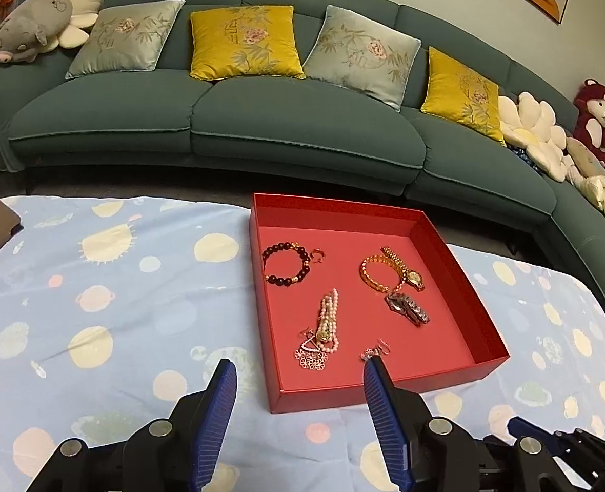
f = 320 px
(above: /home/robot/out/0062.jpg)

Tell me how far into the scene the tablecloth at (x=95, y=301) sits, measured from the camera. 26.7 cm
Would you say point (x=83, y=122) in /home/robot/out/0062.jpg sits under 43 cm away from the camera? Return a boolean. False
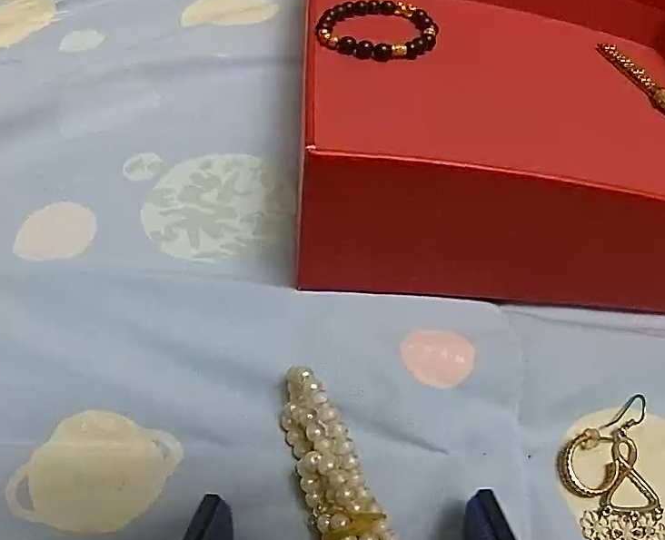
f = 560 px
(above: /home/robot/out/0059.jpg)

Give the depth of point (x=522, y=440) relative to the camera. 13.5 cm
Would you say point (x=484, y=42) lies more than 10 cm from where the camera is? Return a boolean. True
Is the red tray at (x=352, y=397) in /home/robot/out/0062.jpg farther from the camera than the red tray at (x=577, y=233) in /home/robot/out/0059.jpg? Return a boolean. True
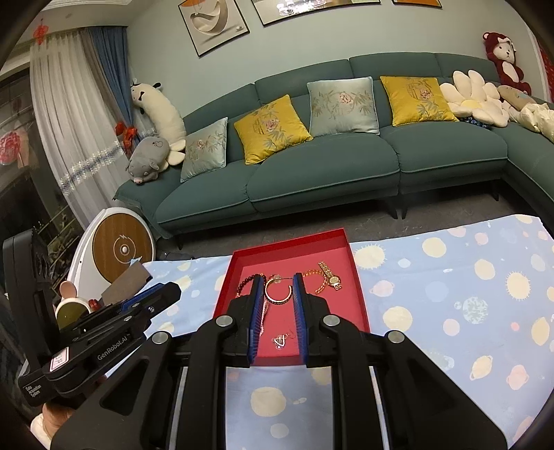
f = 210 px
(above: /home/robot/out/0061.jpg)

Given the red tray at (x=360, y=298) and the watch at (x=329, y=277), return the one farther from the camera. The watch
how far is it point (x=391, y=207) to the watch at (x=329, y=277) 80.3 cm
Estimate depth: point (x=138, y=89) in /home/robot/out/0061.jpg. 138.5 cm
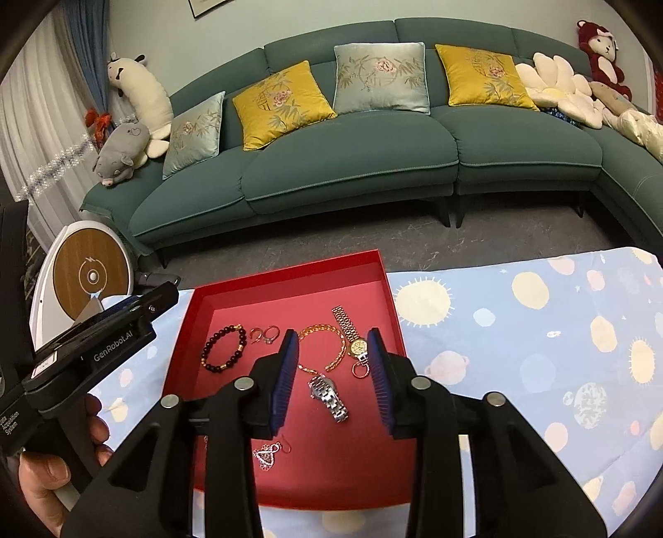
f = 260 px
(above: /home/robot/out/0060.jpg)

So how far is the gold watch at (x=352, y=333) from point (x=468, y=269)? 16.1 cm
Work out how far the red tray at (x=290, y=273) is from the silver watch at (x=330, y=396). 14.5 cm
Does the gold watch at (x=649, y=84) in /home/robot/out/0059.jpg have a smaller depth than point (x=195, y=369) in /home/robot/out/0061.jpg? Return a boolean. False
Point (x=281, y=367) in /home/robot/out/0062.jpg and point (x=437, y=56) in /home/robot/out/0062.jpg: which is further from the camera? Point (x=437, y=56) in /home/robot/out/0062.jpg
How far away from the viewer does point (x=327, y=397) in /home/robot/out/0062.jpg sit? 21.7 cm
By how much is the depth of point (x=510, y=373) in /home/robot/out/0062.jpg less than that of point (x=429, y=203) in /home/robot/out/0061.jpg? 66.0 cm
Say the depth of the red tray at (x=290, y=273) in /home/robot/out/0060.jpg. 29.0 cm
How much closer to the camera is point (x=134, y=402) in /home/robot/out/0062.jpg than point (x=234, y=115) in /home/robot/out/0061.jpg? 123.3 cm
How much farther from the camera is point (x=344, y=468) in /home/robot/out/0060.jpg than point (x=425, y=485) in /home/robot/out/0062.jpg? 10.9 cm
